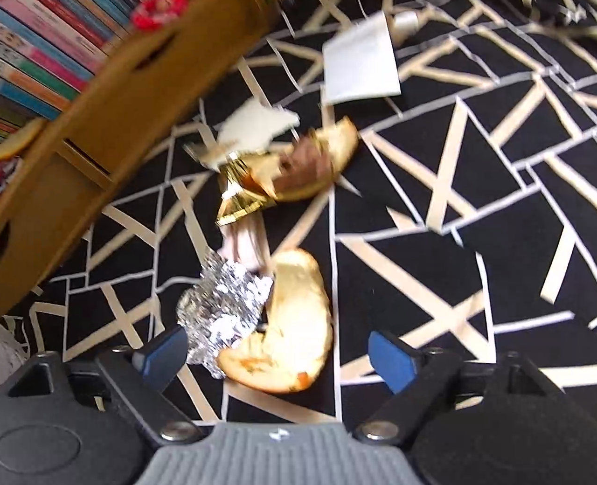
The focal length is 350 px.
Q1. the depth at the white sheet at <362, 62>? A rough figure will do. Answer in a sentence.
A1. From the viewpoint of this photo, the white sheet at <362, 62> is 25cm away.

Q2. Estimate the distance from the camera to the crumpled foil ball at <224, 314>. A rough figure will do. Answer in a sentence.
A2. The crumpled foil ball at <224, 314> appears at a camera distance of 20cm.

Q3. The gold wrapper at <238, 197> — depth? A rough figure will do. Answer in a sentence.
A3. The gold wrapper at <238, 197> has a depth from the camera of 21cm.

